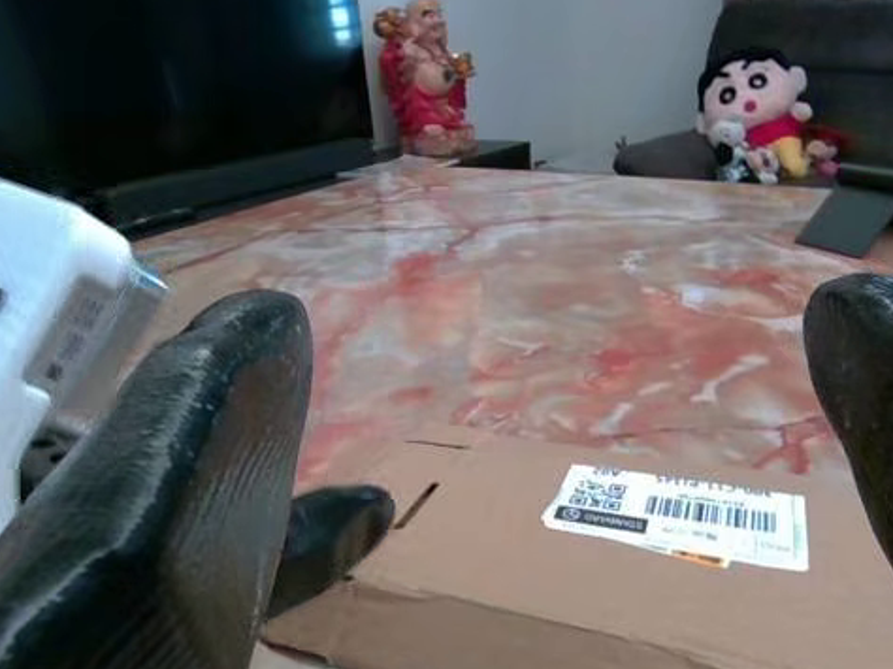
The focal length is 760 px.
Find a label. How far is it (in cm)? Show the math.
Location: (718, 524)
Opposite edges: (555, 499), (806, 538)
Apparent span = √((806 − 555)² + (538 − 499)²) = 254 px
Actual span ≈ 10.0 cm
Distance from the camera = focal length × actual span / apparent span = 760 × 10.0 / 254 = 29.9 cm
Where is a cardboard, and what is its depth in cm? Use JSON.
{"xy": [635, 651], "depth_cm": 24.5}
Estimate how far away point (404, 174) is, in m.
1.018
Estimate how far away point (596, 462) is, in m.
0.349
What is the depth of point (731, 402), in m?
0.392
